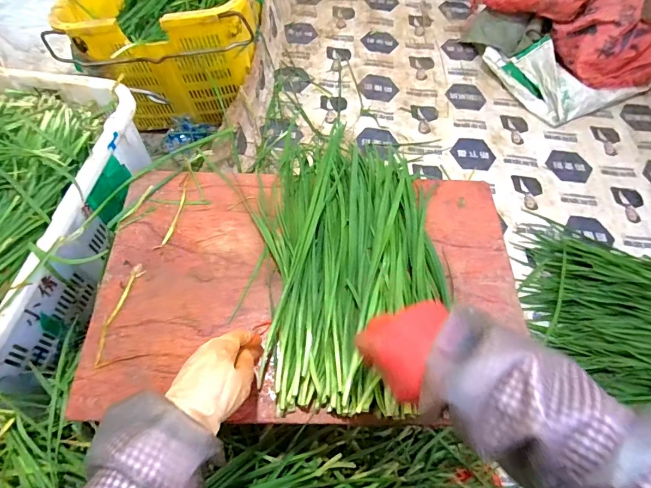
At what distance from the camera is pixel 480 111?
4.460 ft

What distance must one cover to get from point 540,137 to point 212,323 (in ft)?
4.128

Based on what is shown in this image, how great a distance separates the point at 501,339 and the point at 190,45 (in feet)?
3.196

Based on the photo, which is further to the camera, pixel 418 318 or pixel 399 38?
pixel 399 38

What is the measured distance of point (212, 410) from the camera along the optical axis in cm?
36.3

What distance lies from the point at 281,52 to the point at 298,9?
29.8cm

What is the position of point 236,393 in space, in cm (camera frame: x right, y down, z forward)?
(-8.8, 14.7, 38.9)

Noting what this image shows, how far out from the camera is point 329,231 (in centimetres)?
59.6

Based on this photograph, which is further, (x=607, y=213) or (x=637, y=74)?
(x=637, y=74)

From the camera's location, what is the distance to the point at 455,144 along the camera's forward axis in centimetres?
125.8

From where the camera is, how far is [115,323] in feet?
1.742

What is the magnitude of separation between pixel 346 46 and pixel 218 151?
0.768 metres

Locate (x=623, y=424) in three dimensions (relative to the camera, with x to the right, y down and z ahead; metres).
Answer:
(0.202, 0.123, 0.280)

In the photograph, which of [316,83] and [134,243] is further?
[316,83]

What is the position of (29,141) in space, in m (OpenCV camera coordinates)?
(-0.577, -0.199, 0.753)

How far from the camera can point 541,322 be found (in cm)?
97.4

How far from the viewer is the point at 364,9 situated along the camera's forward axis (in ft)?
5.299

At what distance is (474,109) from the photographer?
1360mm

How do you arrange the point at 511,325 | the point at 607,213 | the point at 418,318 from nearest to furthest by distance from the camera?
1. the point at 418,318
2. the point at 511,325
3. the point at 607,213

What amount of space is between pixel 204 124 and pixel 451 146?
0.764 m

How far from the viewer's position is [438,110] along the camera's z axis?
1329 millimetres

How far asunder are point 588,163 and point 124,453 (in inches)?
57.38

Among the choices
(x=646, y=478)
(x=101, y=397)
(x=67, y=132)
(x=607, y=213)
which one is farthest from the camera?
(x=607, y=213)
